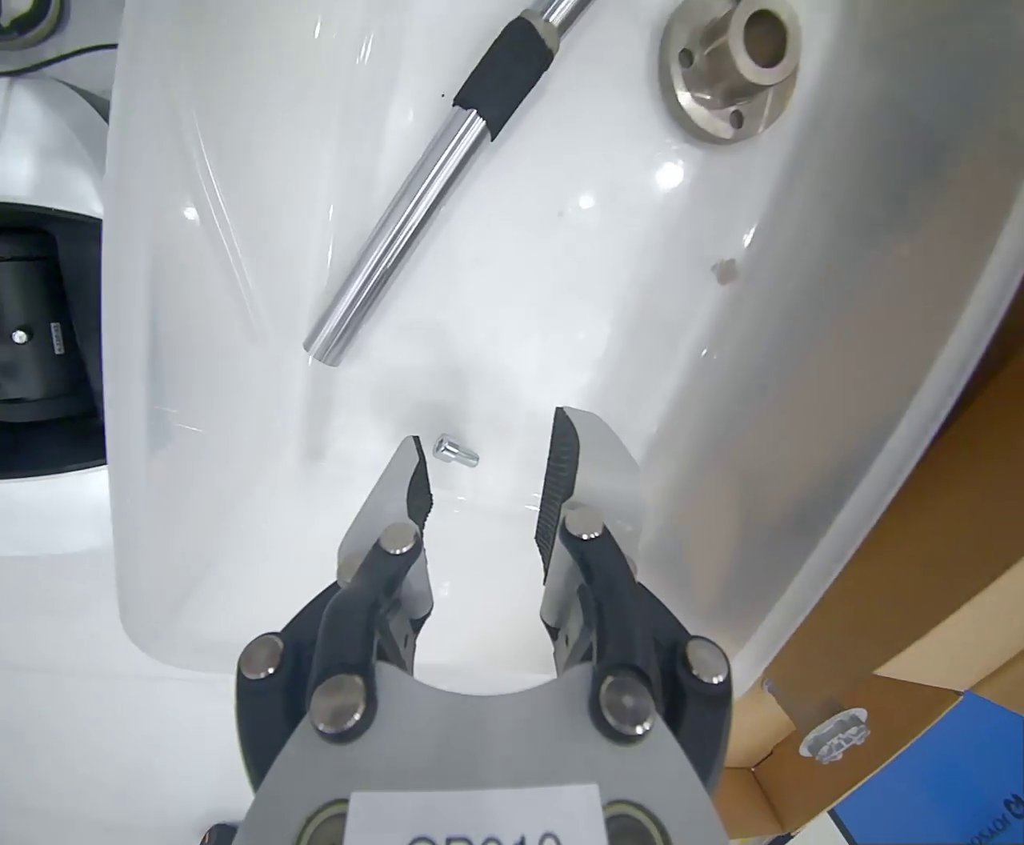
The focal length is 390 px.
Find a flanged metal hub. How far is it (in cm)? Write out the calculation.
Position in the image: (734, 70)
Opposite edges: (661, 72), (797, 72)
Span in pixels = 797 - 661 = 136 px
Physical span ~ 4.7 cm
Depth = focal length * physical span / span in pixels = 390 * 4.7 / 136 = 13.5 cm
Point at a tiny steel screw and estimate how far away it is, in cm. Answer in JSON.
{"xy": [454, 454], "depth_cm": 18.9}
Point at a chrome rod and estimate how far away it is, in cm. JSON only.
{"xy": [416, 217], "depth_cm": 14.8}
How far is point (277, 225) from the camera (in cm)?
14.7
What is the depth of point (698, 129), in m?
0.141
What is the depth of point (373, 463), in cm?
18.9
